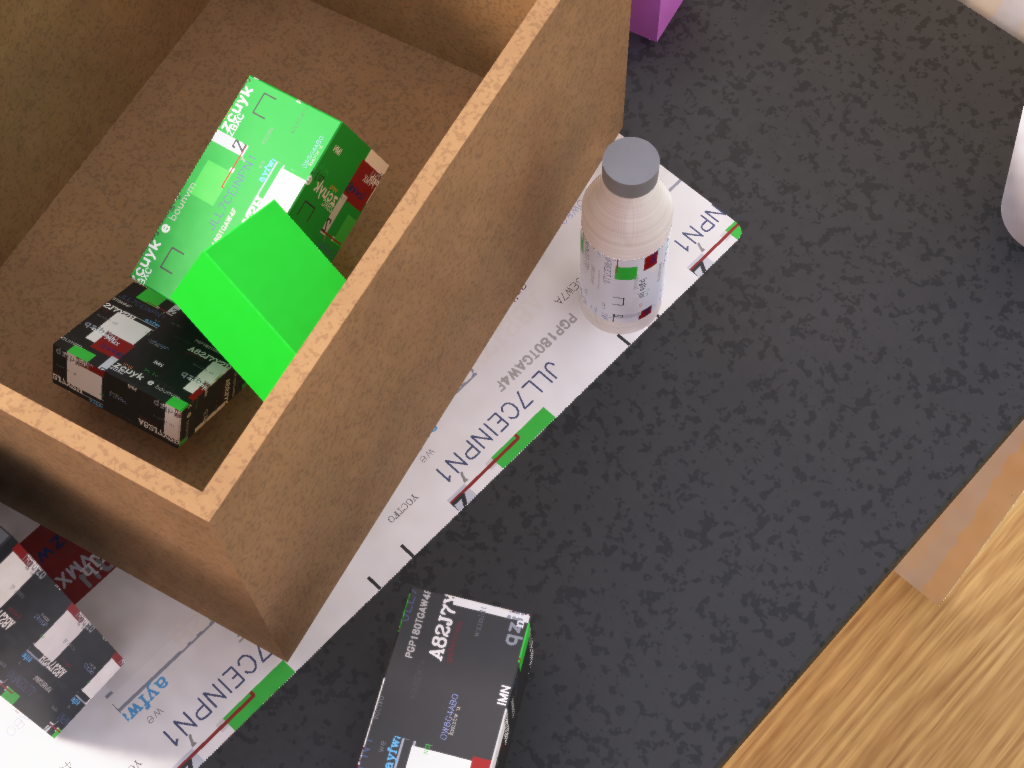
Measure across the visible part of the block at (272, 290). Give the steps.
True span ≈ 7.6 cm
Opposite edges: (212, 344), (318, 250)
Span in the image = √((318 − 212)² + (344 − 250)²) = 142 px
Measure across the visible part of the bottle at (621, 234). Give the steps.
True span ≈ 4.8 cm
Opposite edges: (581, 233), (669, 237)
Span in the image = √((669 − 581)² + (237 − 233)²) = 88 px
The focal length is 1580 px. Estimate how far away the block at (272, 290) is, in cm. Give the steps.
Depth = focal length × true span ÷ span in the image = 1580 × 7.6 ÷ 142 = 84.6 cm
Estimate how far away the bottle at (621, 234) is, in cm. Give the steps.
Depth = focal length × true span ÷ span in the image = 1580 × 4.8 ÷ 88 = 86.2 cm
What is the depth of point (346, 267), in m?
0.97
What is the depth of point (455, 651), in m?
0.79
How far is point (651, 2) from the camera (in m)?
1.01
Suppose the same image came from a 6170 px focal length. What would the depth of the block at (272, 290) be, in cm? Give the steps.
Depth = focal length × true span ÷ span in the image = 6170 × 7.6 ÷ 142 = 330.2 cm
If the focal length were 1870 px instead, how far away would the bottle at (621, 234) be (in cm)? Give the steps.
Depth = focal length × true span ÷ span in the image = 1870 × 4.8 ÷ 88 = 102.0 cm
